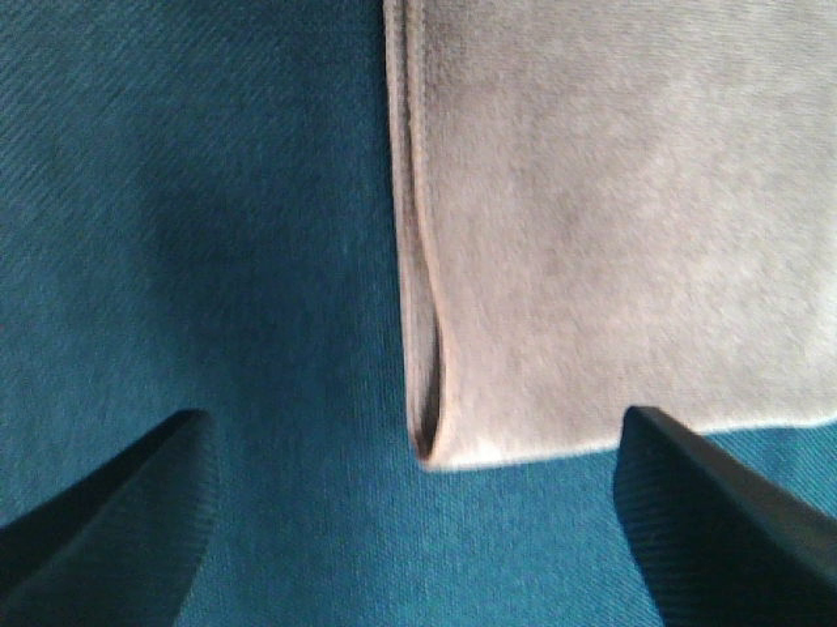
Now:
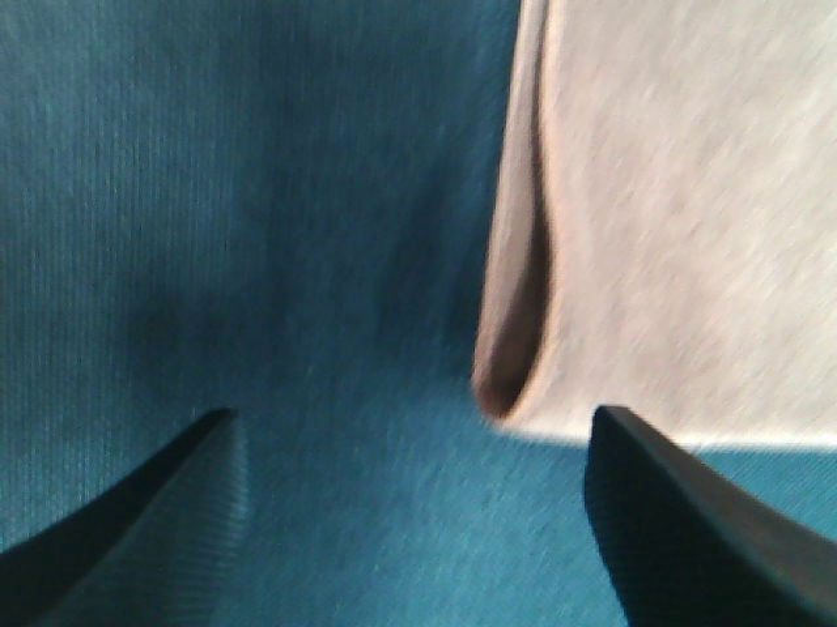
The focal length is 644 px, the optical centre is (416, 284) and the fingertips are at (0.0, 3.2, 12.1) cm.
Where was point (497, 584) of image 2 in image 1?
[458, 570]
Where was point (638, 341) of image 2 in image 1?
[534, 380]
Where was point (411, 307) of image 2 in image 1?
[348, 380]
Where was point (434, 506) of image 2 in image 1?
[395, 523]
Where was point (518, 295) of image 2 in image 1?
[431, 360]
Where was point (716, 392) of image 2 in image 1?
[610, 406]
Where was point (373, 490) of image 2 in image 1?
[344, 518]
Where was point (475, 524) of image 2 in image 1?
[431, 530]
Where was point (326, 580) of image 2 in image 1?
[320, 587]
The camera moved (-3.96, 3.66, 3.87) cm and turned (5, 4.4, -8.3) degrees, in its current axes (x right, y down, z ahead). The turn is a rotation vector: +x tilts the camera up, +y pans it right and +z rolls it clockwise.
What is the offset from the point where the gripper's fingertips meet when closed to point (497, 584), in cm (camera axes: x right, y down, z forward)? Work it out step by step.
In image 1: (458, 570)
Lens distortion: small
Corrected for the turn = (458, 570) rotated by (-5, -4.4, 8.3) degrees = (362, 640)
Shift in x = 362 − 497 = -135 px
Pixels from centre = 362 − 416 = -54 px
Depth = (focal length × move right − pixels from centre × move ahead) ÷ shift = (644 × (-3.96) − (-54) × 3.87) ÷ (-135) = (-2550.24 − (-208.98)) ÷ (-135) = -2341.26 ÷ (-135) = 17.3 cm
Right of the camera = (x − centre x) × depth ÷ focal length = (497 − 416) × 17.3 ÷ 644 = 2.2 cm
Down from the camera = (y − centre y) × depth ÷ focal length = (584 − 284) × 17.3 ÷ 644 = 8.1 cm
Offset = (right, down, depth) − fingertips = (2.2, 8.1, 17.3) − (0.0, 3.2, 12.1) = (2.2, 4.9, 5.2) cm
Between the fingers? no
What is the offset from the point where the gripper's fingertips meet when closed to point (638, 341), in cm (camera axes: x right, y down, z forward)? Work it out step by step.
In image 1: (534, 380)
Lens distortion: small
Corrected for the turn = (534, 380) rotated by (-5, -4.4, 8.3) degrees = (466, 450)
Shift in x = 466 − 638 = -172 px
Pixels from centre = 466 − 416 = 50 px
Depth = (focal length × move right − pixels from centre × move ahead) ÷ shift = (644 × (-3.96) − 50 × 3.87) ÷ (-172) = (-2550.24 − 193.5) ÷ (-172) = -2743.74 ÷ (-172) = 16.0 cm
Right of the camera = (x − centre x) × depth ÷ focal length = (638 − 416) × 16.0 ÷ 644 = 5.5 cm
Down from the camera = (y − centre y) × depth ÷ focal length = (341 − 284) × 16.0 ÷ 644 = 1.4 cm
Offset = (right, down, depth) − fingertips = (5.5, 1.4, 16.0) − (0.0, 3.2, 12.1) = (5.5, -1.8, 3.9) cm
Between the fingers? no
